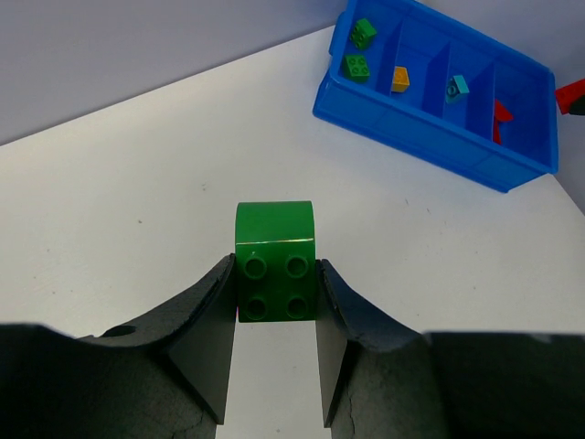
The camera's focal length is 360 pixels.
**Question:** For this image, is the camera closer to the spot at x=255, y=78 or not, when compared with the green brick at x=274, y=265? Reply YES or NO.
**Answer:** NO

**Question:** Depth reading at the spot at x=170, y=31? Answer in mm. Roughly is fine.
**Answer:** About 391 mm

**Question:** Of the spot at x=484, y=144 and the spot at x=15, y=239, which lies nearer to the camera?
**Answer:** The spot at x=15, y=239

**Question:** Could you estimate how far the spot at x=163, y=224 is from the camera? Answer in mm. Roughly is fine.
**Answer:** About 403 mm

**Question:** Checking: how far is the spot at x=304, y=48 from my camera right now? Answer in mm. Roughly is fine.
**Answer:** About 538 mm

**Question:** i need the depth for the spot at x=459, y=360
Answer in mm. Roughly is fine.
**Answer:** About 32 mm

